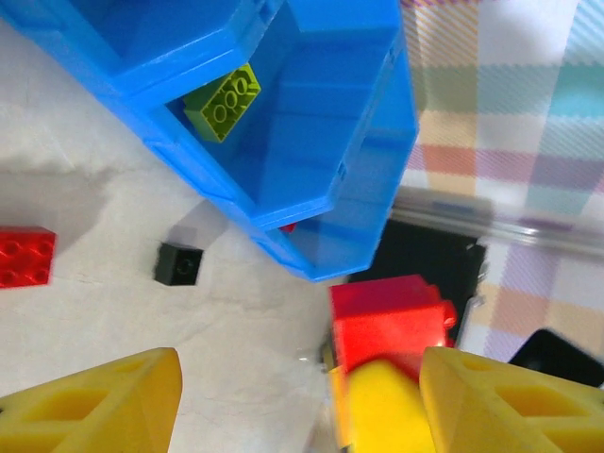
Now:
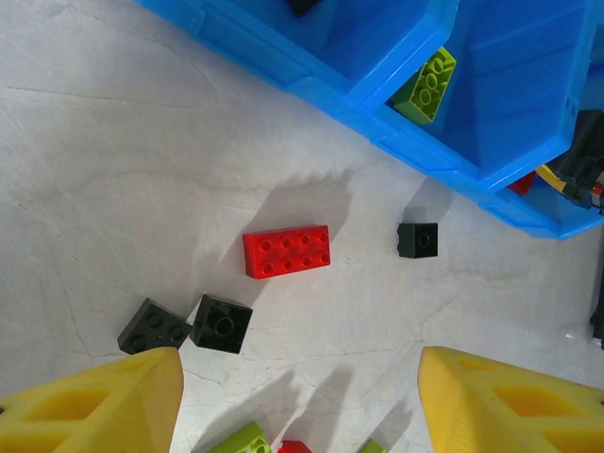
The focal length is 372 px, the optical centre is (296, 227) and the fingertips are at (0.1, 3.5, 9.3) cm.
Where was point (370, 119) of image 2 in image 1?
[142, 117]
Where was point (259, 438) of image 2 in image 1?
out of view
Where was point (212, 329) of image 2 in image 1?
out of view
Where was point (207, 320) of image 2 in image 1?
out of view
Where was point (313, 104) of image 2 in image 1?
[66, 69]
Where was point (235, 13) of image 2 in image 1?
out of view
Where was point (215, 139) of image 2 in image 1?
out of view
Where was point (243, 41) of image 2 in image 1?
out of view
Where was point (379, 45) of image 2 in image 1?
[170, 34]
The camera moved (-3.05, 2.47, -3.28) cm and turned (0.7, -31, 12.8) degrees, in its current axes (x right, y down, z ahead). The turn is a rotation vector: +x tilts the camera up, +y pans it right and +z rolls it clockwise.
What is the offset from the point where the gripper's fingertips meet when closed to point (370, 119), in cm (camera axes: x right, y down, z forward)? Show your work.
Match in image 1: (142, 117)
Lens distortion: small
Corrected for the turn = (142, 117) rotated by (-0.7, 31, -12.8) degrees = (332, 143)
Parallax in x = 332 − 370 = -38 px
Pixels from centre = 332 − 296 = 36 px
Depth = (focal length × move right − pixels from centre × move ahead) ÷ parallax = (372 × (-3.05) − 36 × (-3.28)) ÷ (-38) = (-1134.6 − (-118.08)) ÷ (-38) = -1016.52 ÷ (-38) = 26.8 cm
Right of the camera = (x − centre x) × depth ÷ focal length = (370 − 296) × 26.8 ÷ 372 = 5.3 cm
Down from the camera = (y − centre y) × depth ÷ focal length = (119 − 227) × 26.8 ÷ 372 = -7.8 cm
Offset = (right, down, depth) − fingertips = (5.3, -7.8, 26.8) − (0.1, 3.5, 9.3) = (5.2, -11.3, 17.5) cm
If I closed now, would that point be between the fingertips? no
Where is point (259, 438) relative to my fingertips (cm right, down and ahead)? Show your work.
Match in image 1: out of view, so can't triangulate
Estimated depth ≈ 26.8 cm
Right of the camera ≈ -2.7 cm
Down from the camera ≈ 15.4 cm
Offset = (right, down, depth) − fingertips = (-2.7, 15.4, 26.8) − (0.1, 3.5, 9.3) = (-2.8, 11.9, 17.5) cm
If I closed now, would that point be between the fingertips? no
